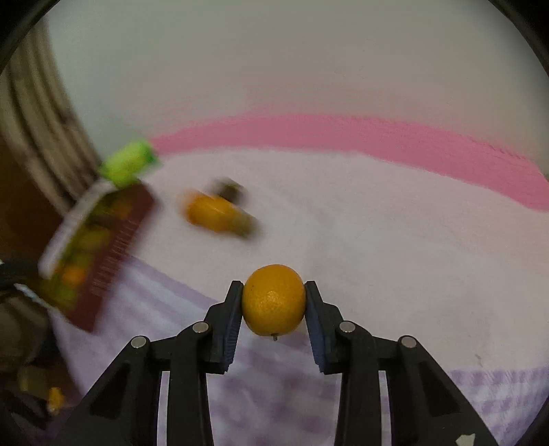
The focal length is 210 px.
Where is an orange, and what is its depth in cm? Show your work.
Pixel: (273, 294)
Opposite edges: (242, 300), (305, 300)
Apparent size = 305 - 242 = 63 px
Real size ≈ 3.2 cm
Depth = focal length * real size / apparent size = 210 * 3.2 / 63 = 10.7 cm
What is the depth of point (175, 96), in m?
0.464
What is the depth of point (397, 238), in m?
0.179
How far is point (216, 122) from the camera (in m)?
0.501
